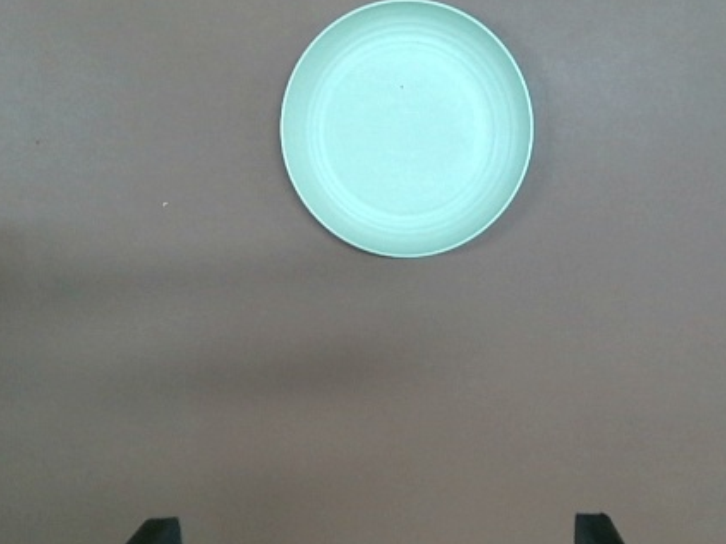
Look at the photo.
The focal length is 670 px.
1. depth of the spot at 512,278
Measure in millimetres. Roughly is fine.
626 millimetres
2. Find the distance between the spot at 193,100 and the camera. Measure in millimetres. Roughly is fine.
631 millimetres
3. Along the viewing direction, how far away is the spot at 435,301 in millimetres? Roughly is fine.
638 millimetres
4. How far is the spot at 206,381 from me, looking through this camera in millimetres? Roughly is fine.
678 millimetres
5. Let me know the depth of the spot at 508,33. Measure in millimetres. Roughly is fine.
588 millimetres
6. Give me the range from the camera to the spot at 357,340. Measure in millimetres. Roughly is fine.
653 millimetres
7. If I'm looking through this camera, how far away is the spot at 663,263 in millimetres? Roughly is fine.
607 millimetres
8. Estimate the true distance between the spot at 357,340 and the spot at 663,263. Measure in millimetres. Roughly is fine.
302 millimetres
